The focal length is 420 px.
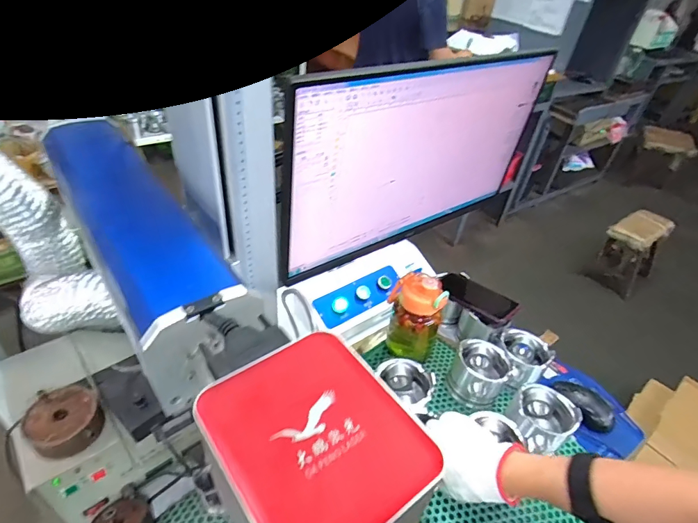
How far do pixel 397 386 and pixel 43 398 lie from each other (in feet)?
1.592

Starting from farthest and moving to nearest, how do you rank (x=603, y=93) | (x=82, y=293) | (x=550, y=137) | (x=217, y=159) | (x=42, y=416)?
(x=550, y=137) → (x=603, y=93) → (x=82, y=293) → (x=42, y=416) → (x=217, y=159)

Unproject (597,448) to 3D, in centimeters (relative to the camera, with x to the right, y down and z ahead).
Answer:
(42.7, 32.1, 71.7)

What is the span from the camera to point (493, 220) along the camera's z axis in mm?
2697

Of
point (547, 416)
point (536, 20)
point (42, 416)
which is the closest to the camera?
point (42, 416)

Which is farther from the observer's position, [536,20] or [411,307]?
[536,20]

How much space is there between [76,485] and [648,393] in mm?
1869

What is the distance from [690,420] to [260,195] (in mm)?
1869

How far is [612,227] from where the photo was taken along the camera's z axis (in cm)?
220.2

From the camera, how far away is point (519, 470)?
0.440 m

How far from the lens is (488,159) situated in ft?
2.439

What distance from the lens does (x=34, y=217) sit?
0.585 m

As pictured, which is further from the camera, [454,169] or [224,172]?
[454,169]

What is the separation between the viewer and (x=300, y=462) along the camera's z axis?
219 mm

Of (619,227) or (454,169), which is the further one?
(619,227)

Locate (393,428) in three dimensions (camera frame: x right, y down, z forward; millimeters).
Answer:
(25, 94, 235)

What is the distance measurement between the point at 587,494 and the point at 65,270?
75.7cm

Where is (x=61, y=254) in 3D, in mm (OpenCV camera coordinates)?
(-448, -10, 650)

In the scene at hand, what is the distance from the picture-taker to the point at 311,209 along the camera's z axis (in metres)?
0.523

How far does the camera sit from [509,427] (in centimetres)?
61.8

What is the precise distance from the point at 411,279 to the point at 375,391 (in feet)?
1.606

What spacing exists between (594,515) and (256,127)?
492mm

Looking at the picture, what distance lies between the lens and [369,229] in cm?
63.8
